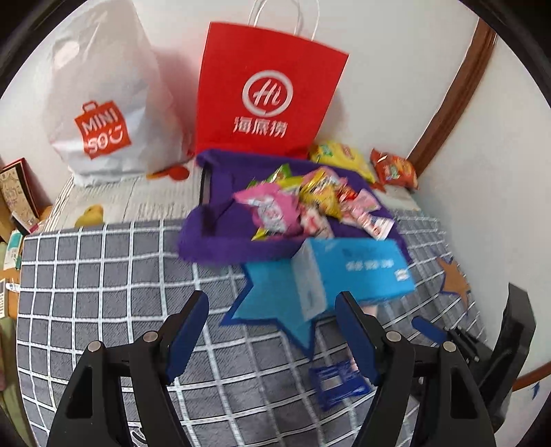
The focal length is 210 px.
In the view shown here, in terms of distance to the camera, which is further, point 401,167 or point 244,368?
point 401,167

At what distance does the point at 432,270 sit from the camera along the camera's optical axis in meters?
0.351

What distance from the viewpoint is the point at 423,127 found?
49.5cm

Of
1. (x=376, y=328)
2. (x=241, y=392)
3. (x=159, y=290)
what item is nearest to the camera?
(x=376, y=328)

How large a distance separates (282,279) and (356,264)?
0.094 metres

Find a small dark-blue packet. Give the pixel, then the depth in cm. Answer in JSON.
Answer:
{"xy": [339, 383], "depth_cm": 18.2}

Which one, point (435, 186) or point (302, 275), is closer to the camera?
point (302, 275)

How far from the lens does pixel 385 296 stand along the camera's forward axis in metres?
0.224

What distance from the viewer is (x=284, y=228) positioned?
0.251 meters

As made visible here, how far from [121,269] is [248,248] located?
0.535ft

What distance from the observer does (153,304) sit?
0.202m

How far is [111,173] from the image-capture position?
11.03 inches

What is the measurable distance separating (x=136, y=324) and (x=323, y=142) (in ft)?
1.661

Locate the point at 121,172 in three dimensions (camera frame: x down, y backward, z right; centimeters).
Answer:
(-11.6, -28.8, -26.2)

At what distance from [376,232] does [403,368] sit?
0.970ft

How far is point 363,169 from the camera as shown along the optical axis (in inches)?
18.71

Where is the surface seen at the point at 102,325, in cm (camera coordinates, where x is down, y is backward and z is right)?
(9.6, -16.6, -18.9)

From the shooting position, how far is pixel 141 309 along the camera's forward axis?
0.193m
